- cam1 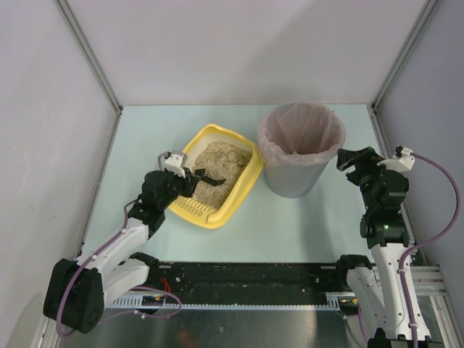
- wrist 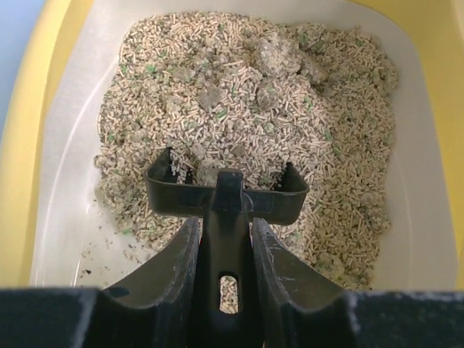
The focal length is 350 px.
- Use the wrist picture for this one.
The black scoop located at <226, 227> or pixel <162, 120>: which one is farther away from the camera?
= pixel <162, 120>
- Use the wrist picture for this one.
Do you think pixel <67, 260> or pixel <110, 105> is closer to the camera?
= pixel <67, 260>
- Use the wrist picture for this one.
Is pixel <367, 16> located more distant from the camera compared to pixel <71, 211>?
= Yes.
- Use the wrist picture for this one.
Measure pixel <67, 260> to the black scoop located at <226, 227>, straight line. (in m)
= 0.161
